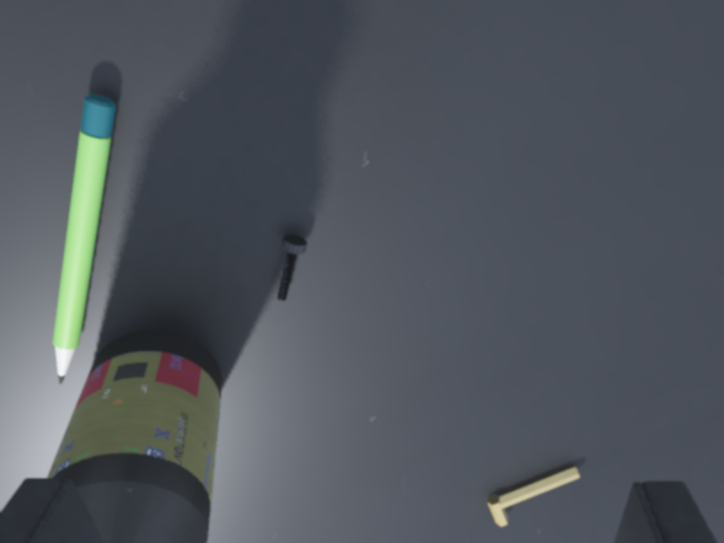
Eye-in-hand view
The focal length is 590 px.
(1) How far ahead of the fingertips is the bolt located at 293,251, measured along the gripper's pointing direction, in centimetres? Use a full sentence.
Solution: Only counting the approach direction, the bolt located at 293,251 is forward of the fingertip plane by 13.5 cm.
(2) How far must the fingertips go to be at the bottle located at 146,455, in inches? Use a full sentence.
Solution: The bottle located at 146,455 sits 4.5 in from the gripper's fingertips.
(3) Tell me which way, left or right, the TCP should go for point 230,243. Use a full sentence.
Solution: Horizontally, point 230,243 is offset from the gripper to the left.
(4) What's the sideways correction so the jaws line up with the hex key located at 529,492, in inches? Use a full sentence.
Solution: The off-center distance of the hex key located at 529,492 from the gripper centerline is 3.2 in right.
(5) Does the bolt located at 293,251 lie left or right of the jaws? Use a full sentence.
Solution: Relative to the end effector, the bolt located at 293,251 falls on the left.
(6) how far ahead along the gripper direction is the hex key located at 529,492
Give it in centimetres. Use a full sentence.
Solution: The axial distance from the jaws to the hex key located at 529,492 is 15.4 cm.
